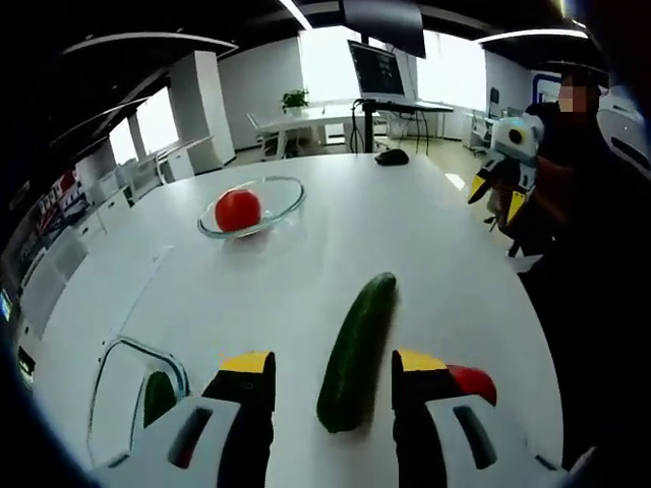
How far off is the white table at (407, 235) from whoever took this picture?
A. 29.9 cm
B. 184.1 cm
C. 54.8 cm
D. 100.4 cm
A
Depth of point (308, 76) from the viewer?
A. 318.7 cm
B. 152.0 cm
A
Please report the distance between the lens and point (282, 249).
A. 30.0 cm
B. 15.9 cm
A
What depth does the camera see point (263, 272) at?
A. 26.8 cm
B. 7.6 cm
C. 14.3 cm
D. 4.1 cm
A
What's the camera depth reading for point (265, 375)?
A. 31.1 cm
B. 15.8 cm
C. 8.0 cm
C
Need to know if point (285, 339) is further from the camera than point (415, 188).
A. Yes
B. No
B
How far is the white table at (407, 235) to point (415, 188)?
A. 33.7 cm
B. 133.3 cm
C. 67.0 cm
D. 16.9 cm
D
